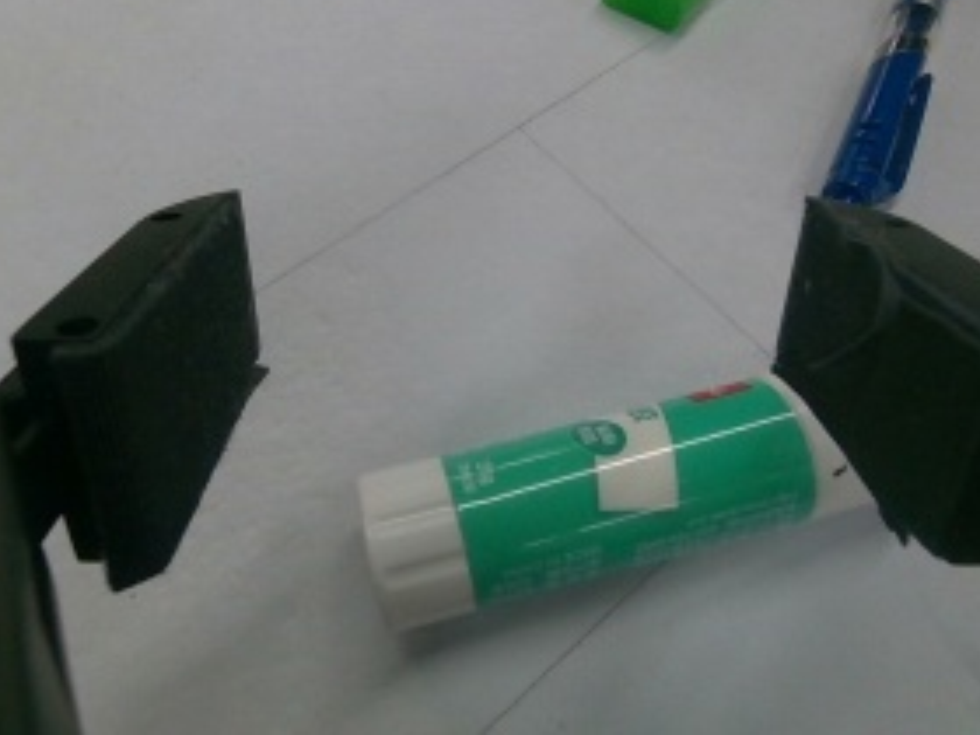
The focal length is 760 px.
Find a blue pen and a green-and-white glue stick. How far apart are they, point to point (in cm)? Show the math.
Blue pen: at (869, 169), depth ≈ 16.7 cm
Green-and-white glue stick: at (509, 519), depth ≈ 11.5 cm
Gap in the image plane ≈ 10.4 cm
Depth gap = 16.7 - 11.5 = 5.2 cm
Straight-line distance = √(gap in the image plane² + depth gap²) = √(10.4² + 5.2²) = 11.6 cm
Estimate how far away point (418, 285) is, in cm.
16.3
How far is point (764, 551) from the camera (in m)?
0.14
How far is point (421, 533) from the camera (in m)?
0.11
